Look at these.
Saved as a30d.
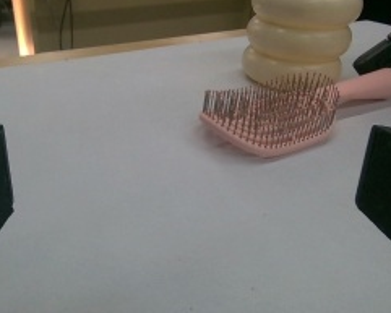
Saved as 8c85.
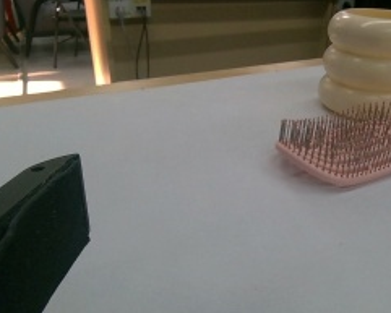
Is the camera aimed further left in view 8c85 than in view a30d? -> Yes
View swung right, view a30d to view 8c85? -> No
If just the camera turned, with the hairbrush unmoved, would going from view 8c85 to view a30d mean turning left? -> No
